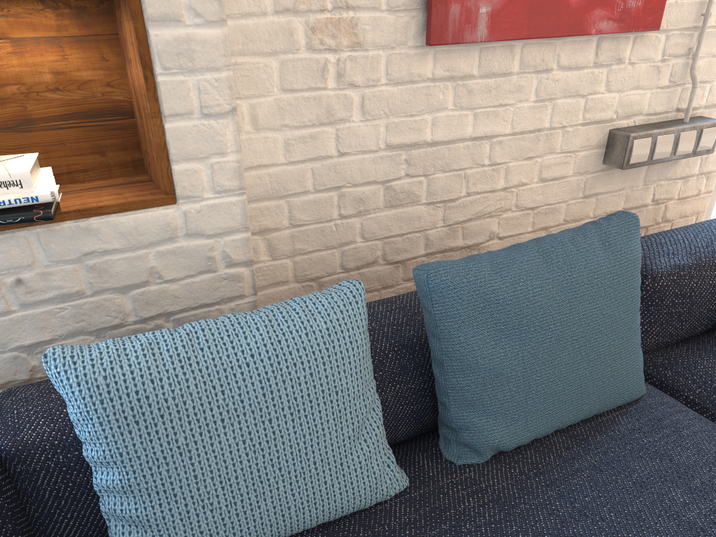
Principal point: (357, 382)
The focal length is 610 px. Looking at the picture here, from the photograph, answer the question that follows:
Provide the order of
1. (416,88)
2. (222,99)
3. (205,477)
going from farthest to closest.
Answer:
(416,88) → (222,99) → (205,477)

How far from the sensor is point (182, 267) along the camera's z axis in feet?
4.01

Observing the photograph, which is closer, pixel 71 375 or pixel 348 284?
pixel 71 375

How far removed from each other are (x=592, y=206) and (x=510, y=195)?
13.8 inches

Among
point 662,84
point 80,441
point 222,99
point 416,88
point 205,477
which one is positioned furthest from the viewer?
point 662,84

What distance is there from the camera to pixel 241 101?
1284 mm

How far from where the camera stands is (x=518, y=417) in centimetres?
122

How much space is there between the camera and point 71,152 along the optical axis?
1.18m

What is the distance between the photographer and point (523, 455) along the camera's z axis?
1246mm

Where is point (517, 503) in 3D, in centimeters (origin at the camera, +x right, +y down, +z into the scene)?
(30, 22, 113)

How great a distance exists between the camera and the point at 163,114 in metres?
1.07

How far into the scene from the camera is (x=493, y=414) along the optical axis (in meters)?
1.20

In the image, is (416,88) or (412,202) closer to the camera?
(416,88)

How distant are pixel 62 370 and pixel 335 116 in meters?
0.87

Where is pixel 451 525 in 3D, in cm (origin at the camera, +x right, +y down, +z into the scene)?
(17, 26, 109)

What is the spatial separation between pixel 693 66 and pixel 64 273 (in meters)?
1.83

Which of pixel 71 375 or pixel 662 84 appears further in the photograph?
pixel 662 84

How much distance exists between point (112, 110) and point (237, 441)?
721 mm

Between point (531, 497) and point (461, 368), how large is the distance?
0.90ft

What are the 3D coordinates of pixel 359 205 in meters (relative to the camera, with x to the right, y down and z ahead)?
(0.00, -0.45, 1.54)

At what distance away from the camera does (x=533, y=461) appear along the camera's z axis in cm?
123

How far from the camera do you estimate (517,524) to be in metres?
1.09

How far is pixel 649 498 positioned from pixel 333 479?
598 millimetres
